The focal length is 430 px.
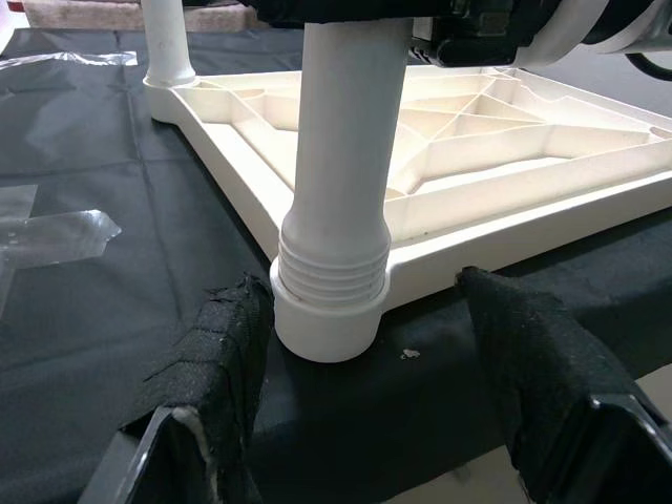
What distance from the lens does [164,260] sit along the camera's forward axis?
0.260 m

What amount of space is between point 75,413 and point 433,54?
193 millimetres

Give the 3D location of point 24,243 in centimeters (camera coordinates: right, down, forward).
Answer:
(-19.6, -0.6, 26.2)

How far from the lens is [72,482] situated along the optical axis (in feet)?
0.513

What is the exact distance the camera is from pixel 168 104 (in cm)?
42.2

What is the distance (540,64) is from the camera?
0.138 metres

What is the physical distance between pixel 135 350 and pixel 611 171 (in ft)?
1.127

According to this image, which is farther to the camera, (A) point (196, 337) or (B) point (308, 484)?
(B) point (308, 484)

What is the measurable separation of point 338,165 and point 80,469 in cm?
14.9

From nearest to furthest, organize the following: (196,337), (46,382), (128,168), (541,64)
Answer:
(196,337)
(541,64)
(46,382)
(128,168)

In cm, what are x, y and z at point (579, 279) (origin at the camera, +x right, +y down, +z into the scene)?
(15.5, 1.8, 27.6)

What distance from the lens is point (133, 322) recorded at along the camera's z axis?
0.219m

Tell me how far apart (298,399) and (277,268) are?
0.198ft

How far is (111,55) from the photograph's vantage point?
622mm

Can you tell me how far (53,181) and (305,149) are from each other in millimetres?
272

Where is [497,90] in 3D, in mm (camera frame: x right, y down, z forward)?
(195, -201, 527)

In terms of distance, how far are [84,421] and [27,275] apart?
0.368 feet

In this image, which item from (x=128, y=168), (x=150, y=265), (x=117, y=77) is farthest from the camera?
(x=117, y=77)

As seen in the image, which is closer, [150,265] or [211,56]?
[150,265]

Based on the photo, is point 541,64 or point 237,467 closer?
point 237,467

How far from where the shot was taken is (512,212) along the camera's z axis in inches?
11.43

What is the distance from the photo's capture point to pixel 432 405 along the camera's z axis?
0.699 feet

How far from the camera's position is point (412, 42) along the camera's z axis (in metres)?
0.129
